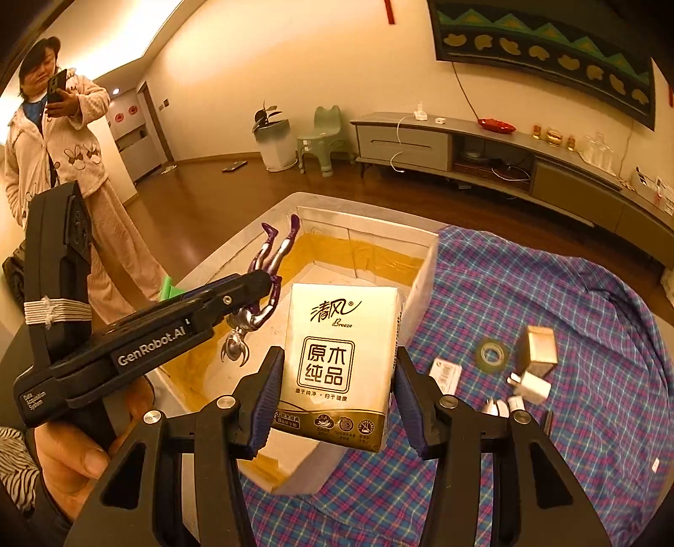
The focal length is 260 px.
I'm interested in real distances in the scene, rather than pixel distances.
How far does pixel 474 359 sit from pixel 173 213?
2.647 meters

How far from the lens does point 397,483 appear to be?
201 millimetres

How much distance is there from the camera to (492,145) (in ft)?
4.035

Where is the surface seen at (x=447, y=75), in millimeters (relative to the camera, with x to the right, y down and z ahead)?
(684, -1292, 1089)

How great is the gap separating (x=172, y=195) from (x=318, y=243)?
302.5 cm

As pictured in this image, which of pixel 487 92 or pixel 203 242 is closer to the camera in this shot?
pixel 487 92

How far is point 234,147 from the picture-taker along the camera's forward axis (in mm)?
2769

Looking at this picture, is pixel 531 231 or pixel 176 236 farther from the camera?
pixel 176 236

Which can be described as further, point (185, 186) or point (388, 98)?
point (185, 186)

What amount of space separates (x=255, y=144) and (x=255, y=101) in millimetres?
567

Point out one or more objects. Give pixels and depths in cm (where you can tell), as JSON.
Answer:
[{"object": "plaid cloth", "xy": [568, 304]}, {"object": "tape roll", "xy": [490, 354], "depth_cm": 28.6}, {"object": "small carton", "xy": [539, 349], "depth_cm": 23.4}, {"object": "person", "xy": [54, 139]}, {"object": "box", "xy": [425, 269], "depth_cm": 26.1}, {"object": "white charger plug", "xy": [531, 384], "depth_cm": 22.3}]

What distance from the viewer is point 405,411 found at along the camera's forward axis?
0.283 ft

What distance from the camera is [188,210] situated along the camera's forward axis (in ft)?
6.702

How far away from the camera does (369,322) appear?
10.9cm

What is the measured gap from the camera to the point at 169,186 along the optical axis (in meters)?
2.864

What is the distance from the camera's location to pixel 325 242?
0.411 meters

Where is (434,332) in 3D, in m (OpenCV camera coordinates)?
(0.135, 0.064, 0.333)

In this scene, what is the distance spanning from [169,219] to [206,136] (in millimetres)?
1741
